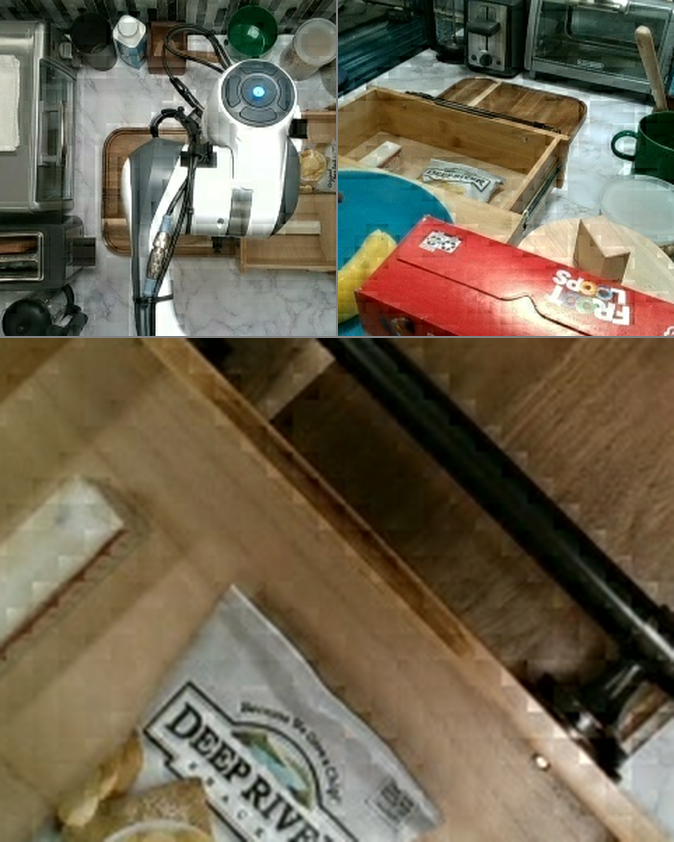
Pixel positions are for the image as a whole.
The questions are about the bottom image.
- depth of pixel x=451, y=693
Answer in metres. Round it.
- ~0.43 metres
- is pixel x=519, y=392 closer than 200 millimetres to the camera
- no
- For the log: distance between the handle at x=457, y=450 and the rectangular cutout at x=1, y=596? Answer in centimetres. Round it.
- ~19 centimetres
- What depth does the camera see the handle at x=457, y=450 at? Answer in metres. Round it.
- ~0.38 metres
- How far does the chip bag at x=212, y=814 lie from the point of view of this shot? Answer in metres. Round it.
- ~0.41 metres
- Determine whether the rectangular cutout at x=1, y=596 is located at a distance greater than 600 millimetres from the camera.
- no
